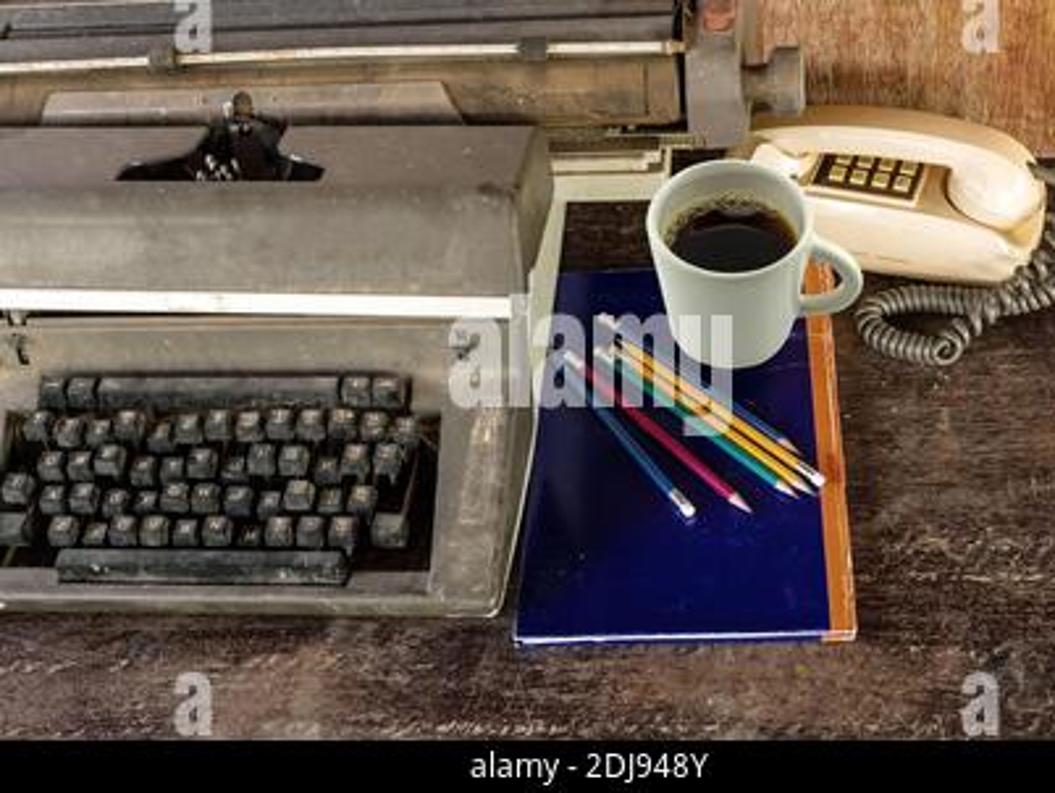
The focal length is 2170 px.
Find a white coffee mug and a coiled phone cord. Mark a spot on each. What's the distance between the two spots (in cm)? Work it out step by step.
White coffee mug: pixel (741, 295), depth ~ 113.9 cm
Coiled phone cord: pixel (977, 300), depth ~ 122.6 cm
Offset in the image plane ~ 14.0 cm
Depth offset = 122.6 - 113.9 = 8.7 cm
Distance = sqrt(offset in the image plane**2 + depth offset**2) = sqrt(14.0**2 + 8.7**2) = 16.5 cm
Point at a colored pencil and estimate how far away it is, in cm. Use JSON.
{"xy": [717, 403], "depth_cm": 120.0}
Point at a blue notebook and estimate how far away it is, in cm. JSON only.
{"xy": [665, 555], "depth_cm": 114.4}
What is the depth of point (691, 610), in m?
1.120
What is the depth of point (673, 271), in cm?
113.5
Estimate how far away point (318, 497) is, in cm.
113.4
